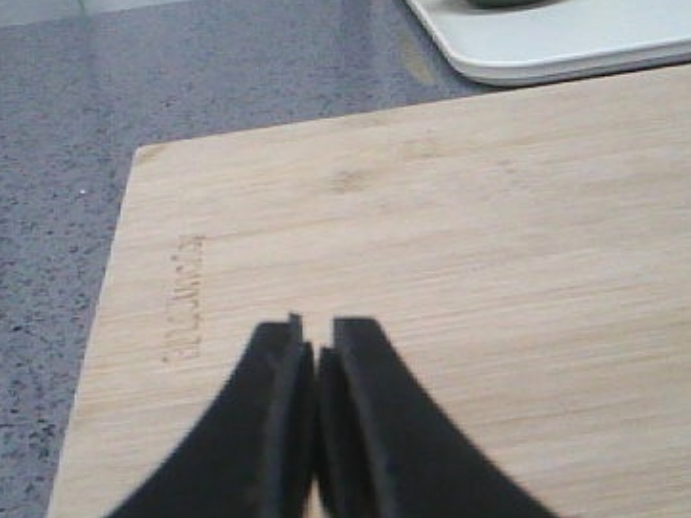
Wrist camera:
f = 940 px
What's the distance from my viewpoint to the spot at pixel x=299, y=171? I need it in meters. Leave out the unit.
0.332
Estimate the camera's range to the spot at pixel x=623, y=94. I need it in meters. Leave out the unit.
0.363
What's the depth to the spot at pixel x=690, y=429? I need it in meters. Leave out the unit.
0.201
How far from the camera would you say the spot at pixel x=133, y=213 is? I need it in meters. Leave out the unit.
0.317
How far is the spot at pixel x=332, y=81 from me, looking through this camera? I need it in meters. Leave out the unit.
0.463
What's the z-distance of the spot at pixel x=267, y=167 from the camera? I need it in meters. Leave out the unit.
0.339
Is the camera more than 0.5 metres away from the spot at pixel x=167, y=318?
No.
